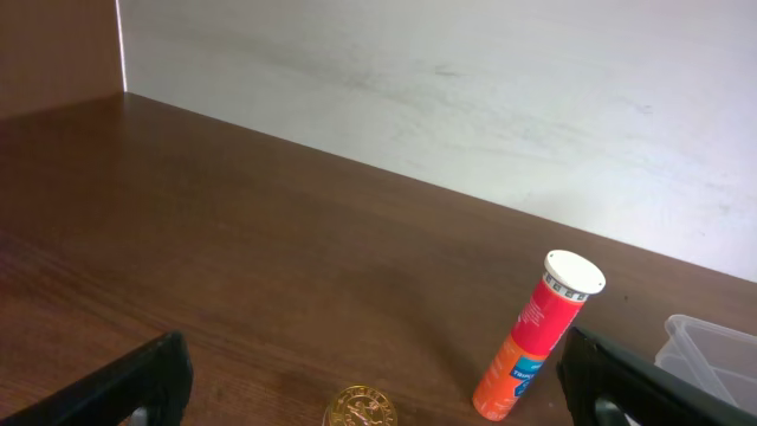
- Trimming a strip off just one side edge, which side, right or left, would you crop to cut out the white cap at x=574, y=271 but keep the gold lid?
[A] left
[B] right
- B
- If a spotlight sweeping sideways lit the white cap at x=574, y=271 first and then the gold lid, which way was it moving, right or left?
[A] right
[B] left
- B
